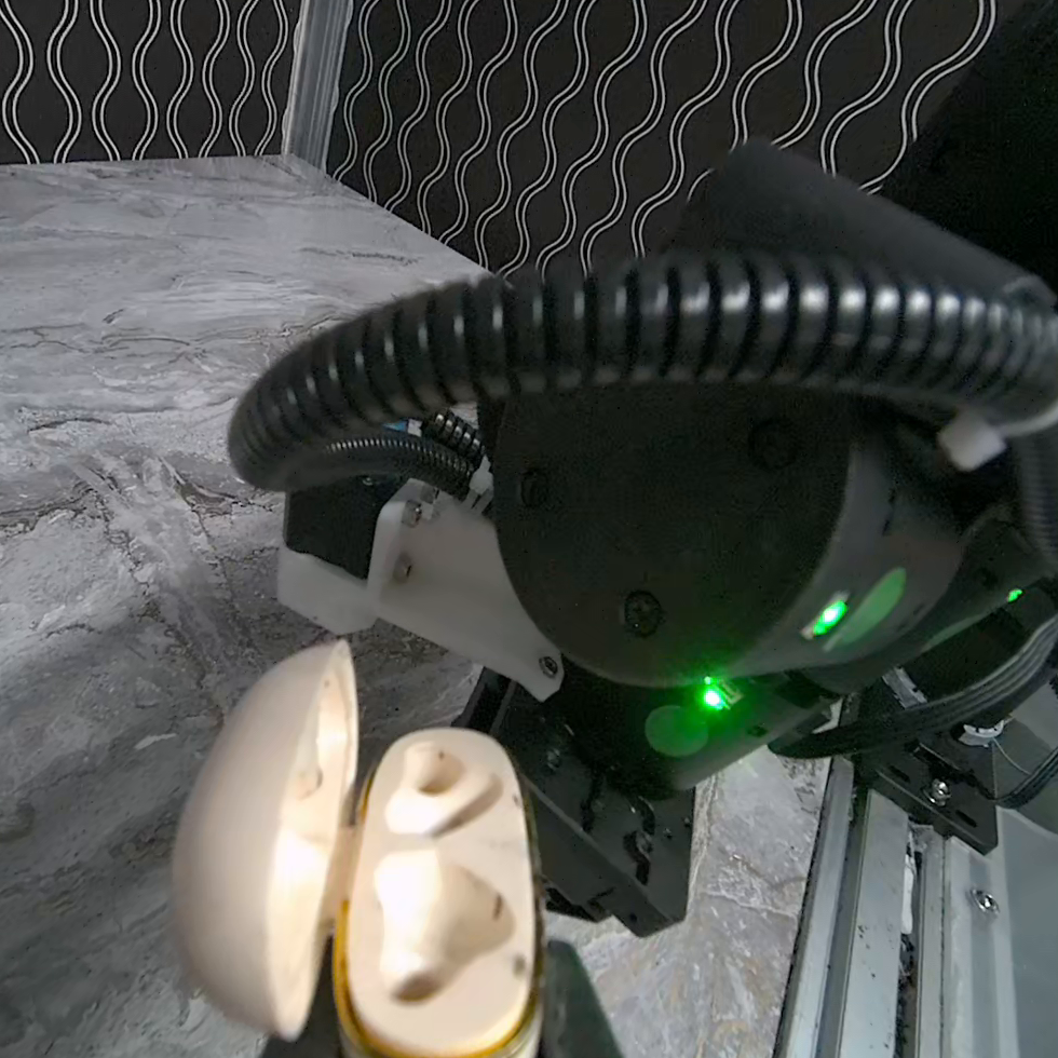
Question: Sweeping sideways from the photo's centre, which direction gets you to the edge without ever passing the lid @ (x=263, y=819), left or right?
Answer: right

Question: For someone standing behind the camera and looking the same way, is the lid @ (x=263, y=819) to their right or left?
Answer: left

